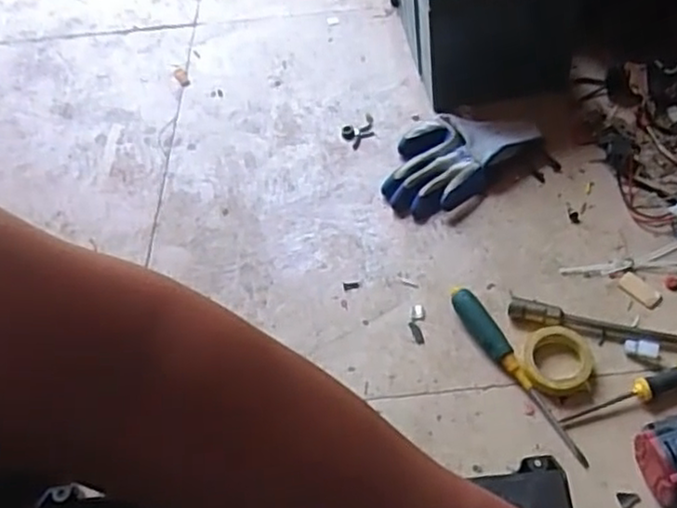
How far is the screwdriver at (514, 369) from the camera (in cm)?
63.3
